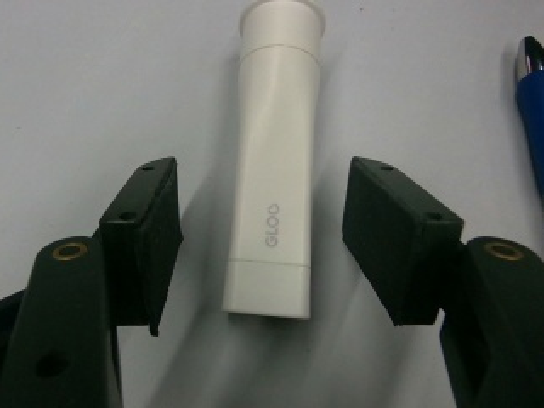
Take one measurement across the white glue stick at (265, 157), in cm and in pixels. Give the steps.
Actual span ≈ 1.9 cm
Endpoints: (238, 156), (311, 160)
Apparent span = sqrt((311 - 238)^2 + (160 - 156)^2) = 73 px
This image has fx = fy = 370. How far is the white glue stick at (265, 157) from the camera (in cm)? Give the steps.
Depth = focal length * actual span / apparent span = 370 * 1.9 / 73 = 9.6 cm
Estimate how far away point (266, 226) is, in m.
0.087
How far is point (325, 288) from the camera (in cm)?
10.1
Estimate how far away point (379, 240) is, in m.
0.078
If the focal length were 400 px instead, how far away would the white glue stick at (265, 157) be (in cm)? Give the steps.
Depth = focal length * actual span / apparent span = 400 * 1.9 / 73 = 10.4 cm
